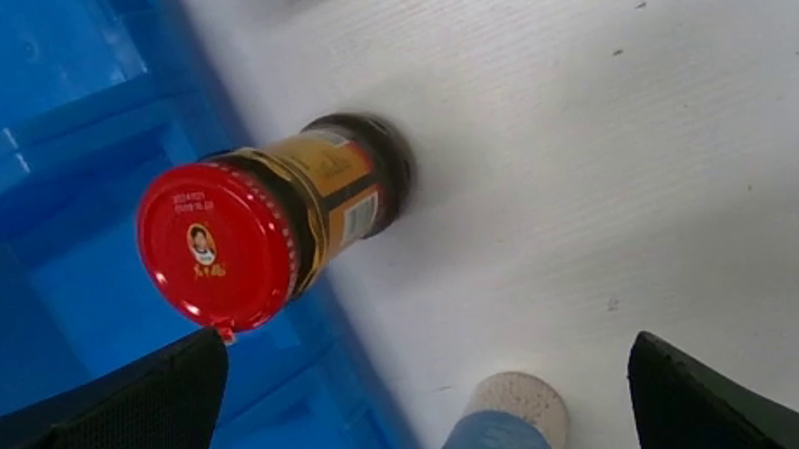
Input: how far r the fingers from the blue bin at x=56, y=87
[A] 0.369 metres
[B] 0.187 metres
Output: [A]
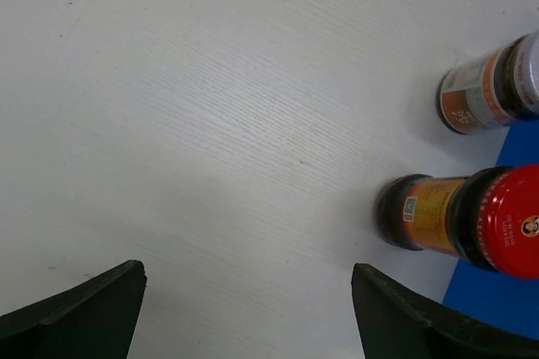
Input: how far r the fingers from the blue bin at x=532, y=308
[A] 0.434 metres
[B] 0.229 metres
Output: [B]
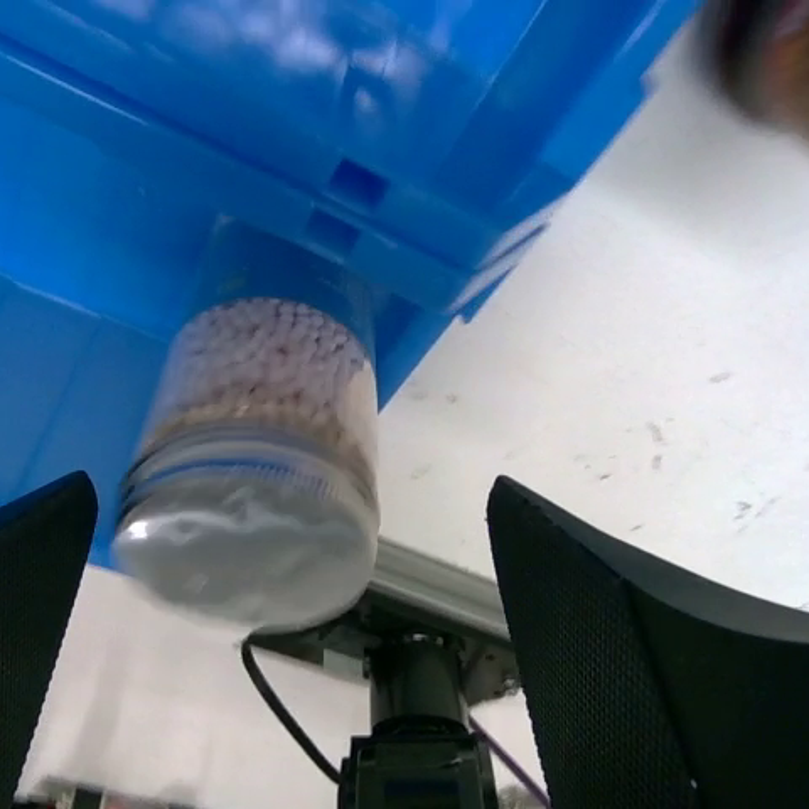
Input: how far r the fingers from the blue bin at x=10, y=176
[A] 0.082 metres
[B] 0.177 metres
[C] 0.382 metres
Output: [B]
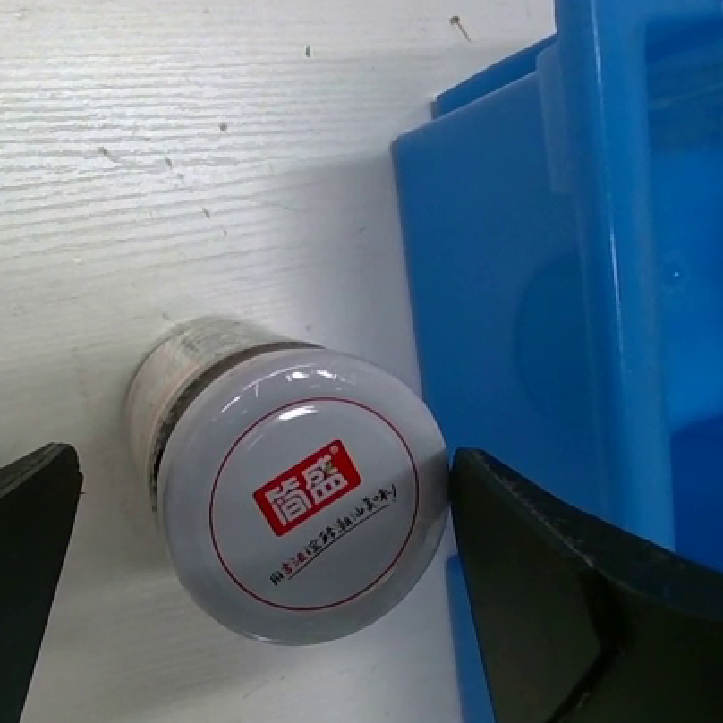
Input: how far r the fingers from the blue bin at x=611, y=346
[A] 0.074 metres
[B] 0.191 metres
[C] 0.119 metres
[D] 0.046 metres
Output: [A]
